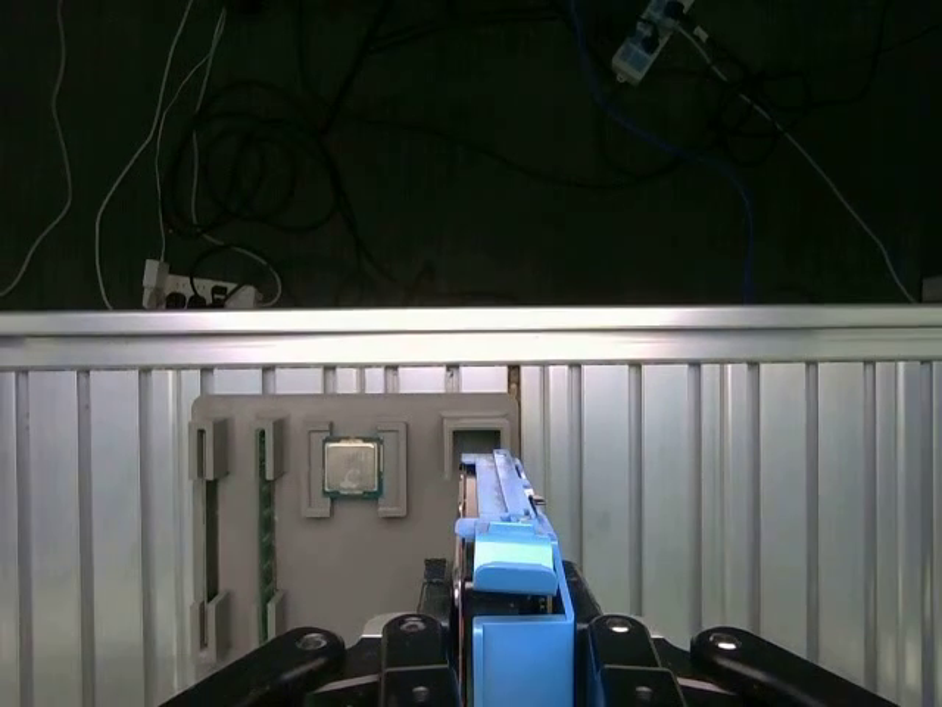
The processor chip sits 14.0 inches from the camera.
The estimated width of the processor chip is 1.4 inches.
